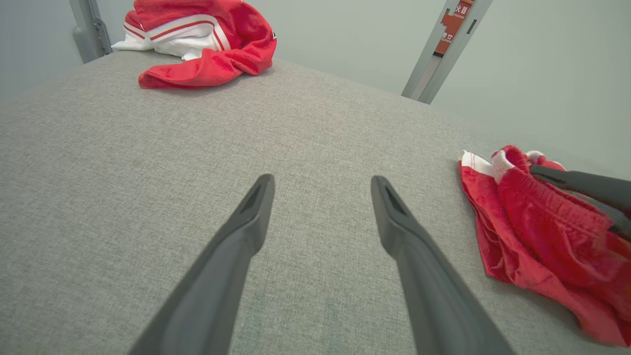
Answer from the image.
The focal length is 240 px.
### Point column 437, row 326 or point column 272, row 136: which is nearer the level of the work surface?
Point column 272, row 136.

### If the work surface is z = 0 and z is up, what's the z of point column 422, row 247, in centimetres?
11.6 cm.

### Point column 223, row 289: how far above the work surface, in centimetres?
10.5 cm.

